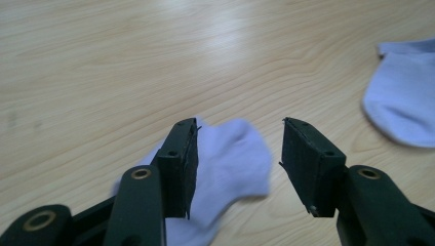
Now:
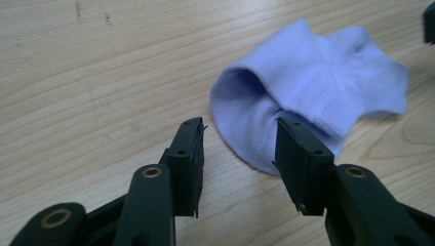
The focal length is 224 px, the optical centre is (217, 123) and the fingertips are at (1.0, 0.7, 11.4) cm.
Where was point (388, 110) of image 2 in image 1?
[252, 194]
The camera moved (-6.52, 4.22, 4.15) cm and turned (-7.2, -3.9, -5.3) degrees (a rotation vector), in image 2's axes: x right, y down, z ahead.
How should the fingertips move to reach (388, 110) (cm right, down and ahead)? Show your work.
Match in image 1: (252, 194)
Lens distortion: small
With the camera's turn undone = (252, 194) rotated by (7.2, 3.9, 5.3) degrees = (261, 168)
Parallax in x = 261 - 388 = -127 px
Pixels from centre = 261 - 217 = 44 px
Depth = (focal length × move right - pixels from centre × move ahead) / parallax = (224 × (-6.52) - 44 × 4.15) / (-127) = (-1460.48 - 182.6) / (-127) = -1643.08 / (-127) = 12.9 cm
Right of the camera ≈ 10.0 cm
Down from the camera ≈ -0.8 cm
From the fingertips = (right, down, depth) - fingertips = (10.0, -0.8, 12.9) - (1.0, 0.7, 11.4) = (9.0, -1.5, 1.5) cm
Would the fingertips close on that exact spot? no
